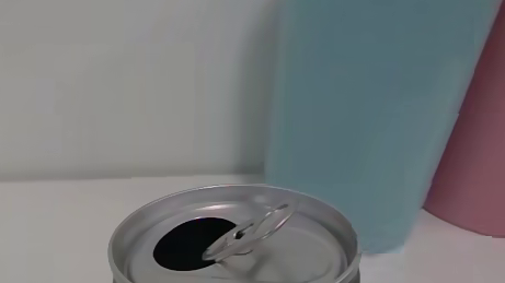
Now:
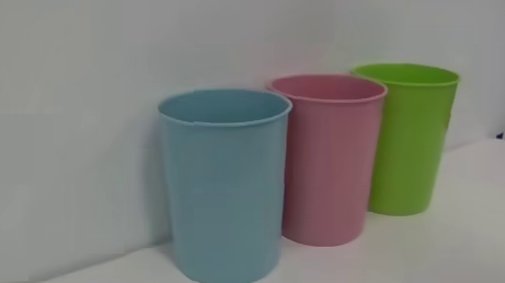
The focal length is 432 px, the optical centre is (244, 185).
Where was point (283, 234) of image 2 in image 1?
[420, 204]
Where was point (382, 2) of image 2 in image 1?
out of view
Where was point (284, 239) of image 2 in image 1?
[420, 212]
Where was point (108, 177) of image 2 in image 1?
[196, 60]
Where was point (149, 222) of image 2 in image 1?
[237, 141]
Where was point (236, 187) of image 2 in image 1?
[386, 94]
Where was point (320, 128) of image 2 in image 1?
out of view
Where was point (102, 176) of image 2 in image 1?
[187, 56]
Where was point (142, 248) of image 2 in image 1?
[220, 175]
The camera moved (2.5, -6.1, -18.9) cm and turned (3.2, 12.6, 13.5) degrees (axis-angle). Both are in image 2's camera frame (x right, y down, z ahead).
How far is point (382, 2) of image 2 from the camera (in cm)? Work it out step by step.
In image 1: out of view, so can't triangulate
Depth ≈ 71.1 cm
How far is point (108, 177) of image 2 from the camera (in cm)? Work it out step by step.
In image 1: (196, 60)
Lens distortion: small
Without the rotation = (196, 60) rotated by (-3.2, -12.6, -13.5) degrees = (71, 106)
Parallax in y = 106 − 177 = -71 px
Pixels from centre = 106 − 185 = -79 px
Depth = (focal length × move down − pixels from centre × move ahead) ÷ parallax = (432 × (-6.1) − (-79) × (-18.9)) ÷ (-71) = (-2635.2 − 1493.1) ÷ (-71) = -4128.3 ÷ (-71) = 58.1 cm
